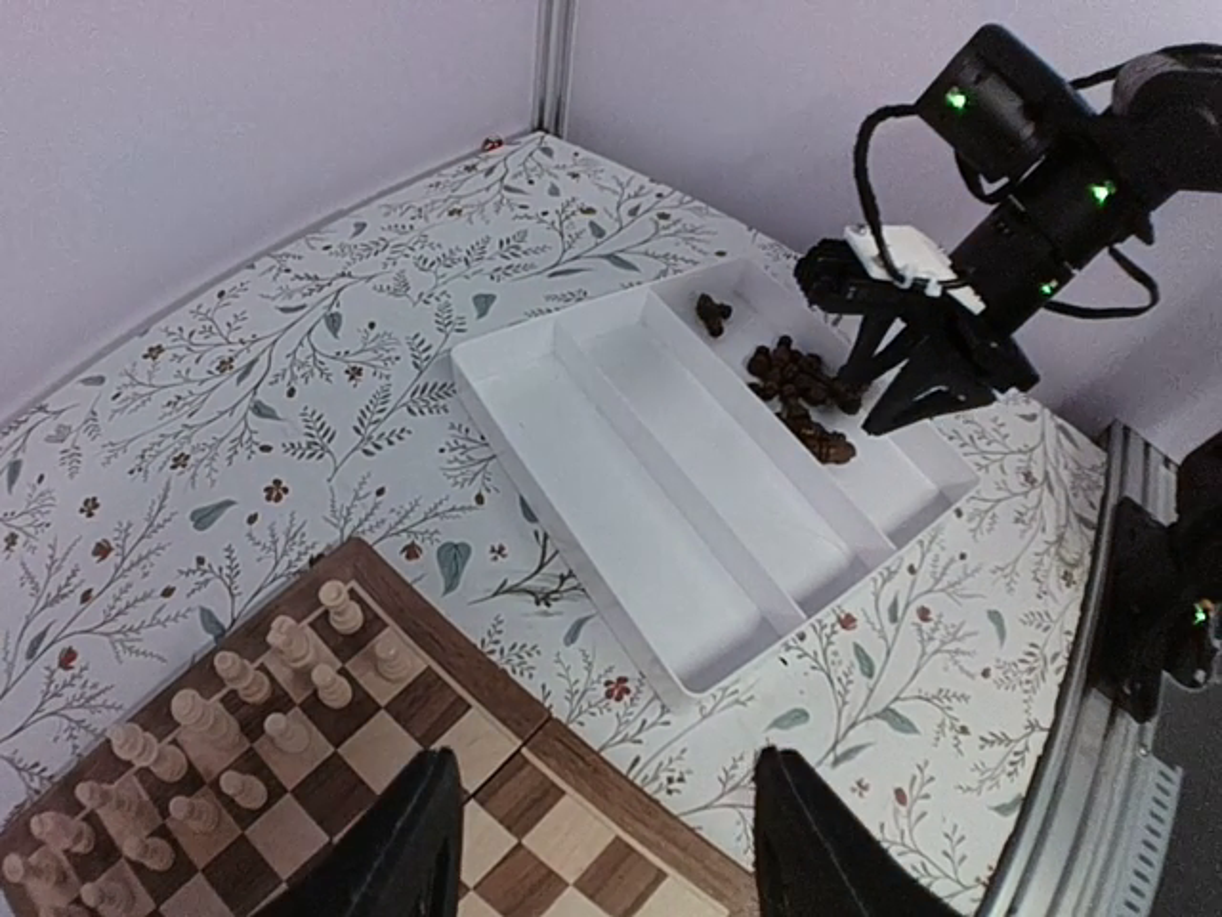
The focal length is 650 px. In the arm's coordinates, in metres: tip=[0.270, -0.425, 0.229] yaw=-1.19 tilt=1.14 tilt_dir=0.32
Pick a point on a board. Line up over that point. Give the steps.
Board: at (548, 851)
Spot straight below the gripper: (549, 858)
Offset right in the picture ≈ -0.001 m
Offset up in the picture ≈ 0.004 m
Picture right, in the arm's axes = (cos(yaw), sin(yaw)) = (cos(-1.19), sin(-1.19)) = (0.372, -0.928)
Picture up, in the arm's axes = (-sin(yaw), cos(yaw)) = (0.928, 0.372)
Move = offset right × picture right + offset up × picture up = -0.001 × (0.372, -0.928) + 0.004 × (0.928, 0.372) = (0.003, 0.002) m
Target = tip + move = (0.270, -0.425) + (0.003, 0.002) = (0.273, -0.423) m
Length of the move = √(0.003² + 0.002²) = 0.004 m
Lined up already (within 0.02 m)? 0.004 < 0.02, so yes
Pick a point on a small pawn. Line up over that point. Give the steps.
Small pawn: at (333, 686)
Spot straight below the gripper: (549, 858)
Offset right in the picture ≈ -0.101 m
Offset up in the picture ≈ 0.065 m
Picture right, in the arm's axes = (cos(yaw), sin(yaw)) = (cos(-1.19), sin(-1.19)) = (0.372, -0.928)
Picture up, in the arm's axes = (-sin(yaw), cos(yaw)) = (0.928, 0.372)
Move = offset right × picture right + offset up × picture up = -0.101 × (0.372, -0.928) + 0.065 × (0.928, 0.372) = (0.023, 0.118) m
Target = tip + move = (0.270, -0.425) + (0.023, 0.118) = (0.293, -0.307) m
Length of the move = √(0.023² + 0.118²) = 0.120 m
Lined up already (within 0.02 m)? 0.120 ≥ 0.02, so no
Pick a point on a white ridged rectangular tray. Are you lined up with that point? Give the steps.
White ridged rectangular tray: at (701, 526)
Spot straight below the gripper: (549, 858)
Offset right in the picture ≈ 0.080 m
Offset up in the picture ≈ 0.187 m
Picture right, in the arm's axes = (cos(yaw), sin(yaw)) = (cos(-1.19), sin(-1.19)) = (0.372, -0.928)
Picture up, in the arm's axes = (-sin(yaw), cos(yaw)) = (0.928, 0.372)
Move = offset right × picture right + offset up × picture up = 0.080 × (0.372, -0.928) + 0.187 × (0.928, 0.372) = (0.203, -0.005) m
Target = tip + move = (0.270, -0.425) + (0.203, -0.005) = (0.473, -0.430) m
Length of the move = √(0.203² + (-0.005)²) = 0.203 m
Lined up (within 0.02 m)? 0.203 ≥ 0.02, so no
